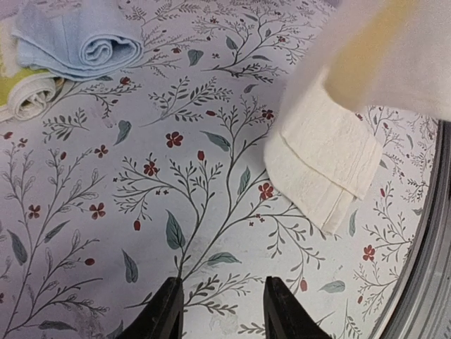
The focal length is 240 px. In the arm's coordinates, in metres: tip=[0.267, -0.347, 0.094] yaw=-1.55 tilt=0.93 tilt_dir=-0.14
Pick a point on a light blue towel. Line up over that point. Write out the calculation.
Light blue towel: pixel (85, 44)
Where the gripper would land: (200, 283)
Error right in the image ≈ -0.132 m
Error up in the image ≈ 0.197 m
Image right, in the arm's axes = (cos(yaw), sin(yaw)) = (cos(-1.55), sin(-1.55)) = (0.021, -1.000)
Image up, in the arm's axes = (-sin(yaw), cos(yaw)) = (1.000, 0.021)
Move = error right * image right + error up * image up = -0.132 * (0.021, -1.000) + 0.197 * (1.000, 0.021) = (0.194, 0.136) m
Target = tip + move = (0.267, -0.347) + (0.194, 0.136) = (0.461, -0.211) m
Length of the move = sqrt(0.194^2 + 0.136^2) = 0.237 m
Lined up to begin with (within 0.02 m)? 0.237 >= 0.02, so no
